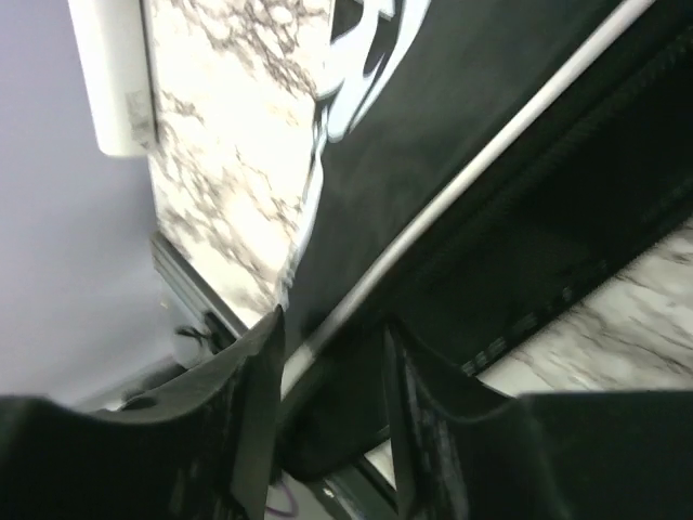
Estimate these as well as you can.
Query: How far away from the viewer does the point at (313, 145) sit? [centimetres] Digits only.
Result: 30.4
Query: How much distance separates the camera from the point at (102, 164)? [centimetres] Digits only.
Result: 58.4
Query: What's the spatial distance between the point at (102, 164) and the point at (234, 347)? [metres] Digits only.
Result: 0.593
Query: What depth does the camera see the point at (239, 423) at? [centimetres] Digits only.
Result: 8.2
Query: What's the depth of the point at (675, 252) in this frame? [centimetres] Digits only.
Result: 16.0
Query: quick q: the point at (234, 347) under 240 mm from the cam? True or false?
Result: true
